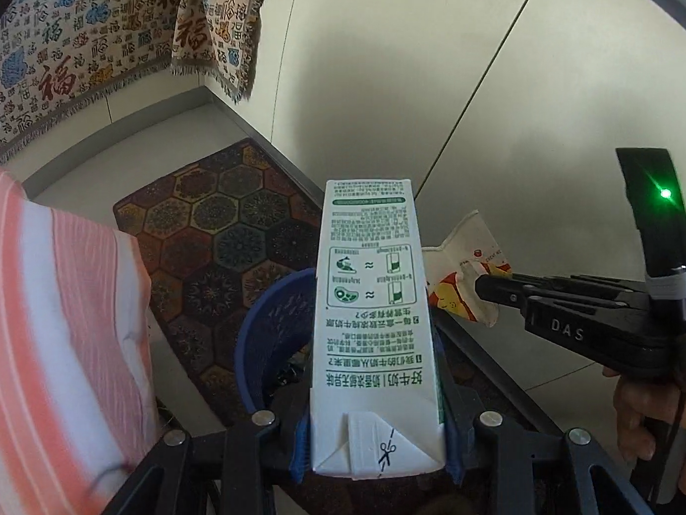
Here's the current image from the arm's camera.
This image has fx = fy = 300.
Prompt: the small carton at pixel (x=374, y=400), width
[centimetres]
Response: 3.7 centimetres

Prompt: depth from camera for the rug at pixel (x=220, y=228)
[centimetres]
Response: 63.0 centimetres

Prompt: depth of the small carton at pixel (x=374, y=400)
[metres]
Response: 0.081 metres

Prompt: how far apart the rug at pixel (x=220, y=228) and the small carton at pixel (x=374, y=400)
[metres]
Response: 0.671 metres

